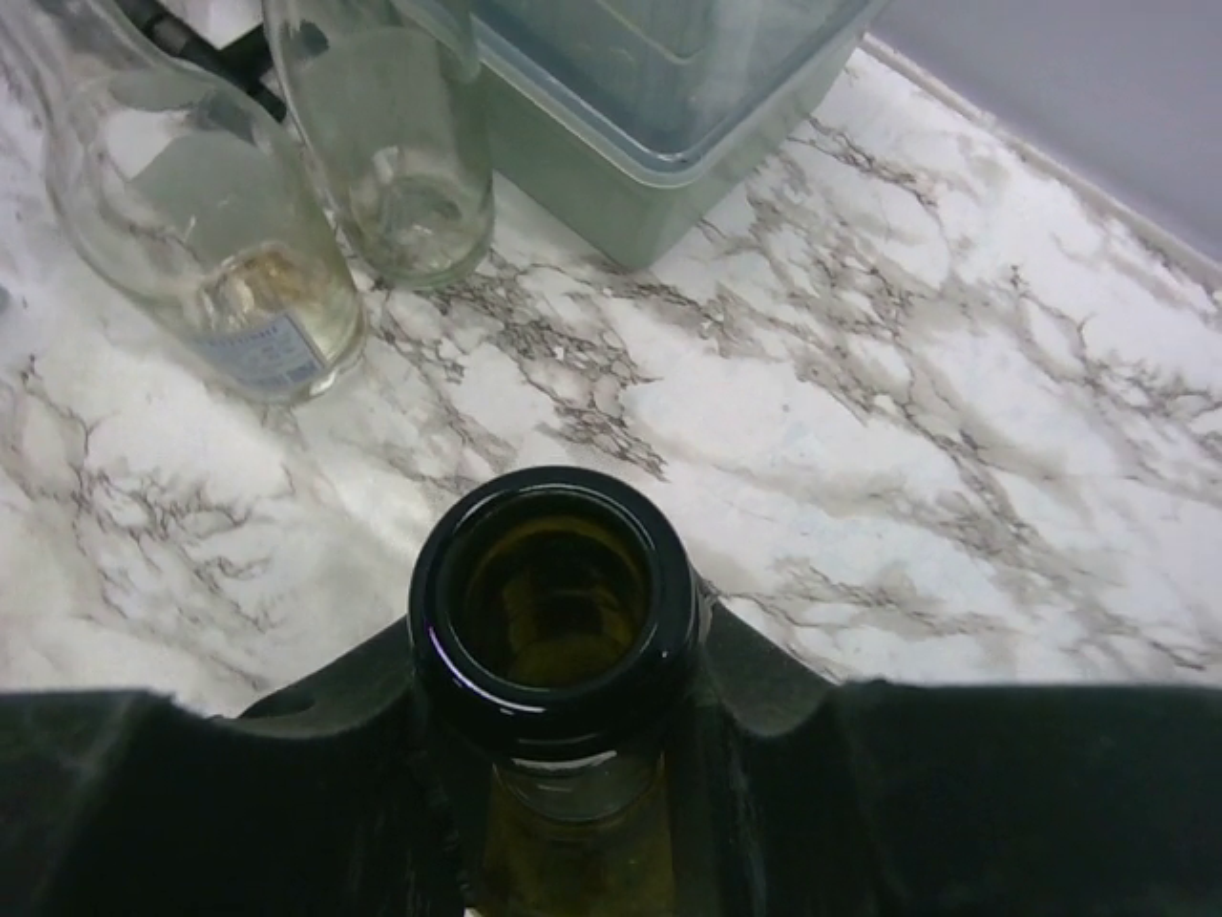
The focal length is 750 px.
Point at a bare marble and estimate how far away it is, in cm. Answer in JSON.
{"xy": [913, 390], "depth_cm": 43.2}
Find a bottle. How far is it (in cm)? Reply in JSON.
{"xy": [558, 616], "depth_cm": 12.8}
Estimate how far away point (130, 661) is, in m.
0.355
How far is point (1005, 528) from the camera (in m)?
0.414
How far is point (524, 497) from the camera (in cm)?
10.9
